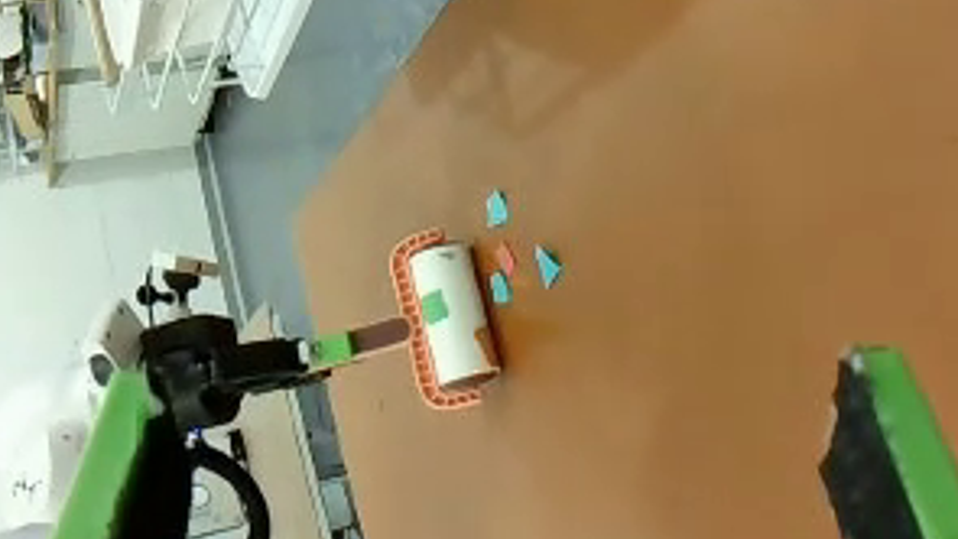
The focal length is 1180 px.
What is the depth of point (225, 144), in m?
4.620
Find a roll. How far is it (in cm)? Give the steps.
Location: (443, 274)
Edge pixels: (438, 248), (468, 385)
Apparent size = √((468 − 438)² + (385 − 248)²) = 140 px
True size ≈ 10.6 cm
Depth = focal length × true size ÷ apparent size = 1180 × 10.6 ÷ 140 = 89.3 cm
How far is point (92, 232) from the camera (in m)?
3.711
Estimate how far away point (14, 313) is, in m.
3.460
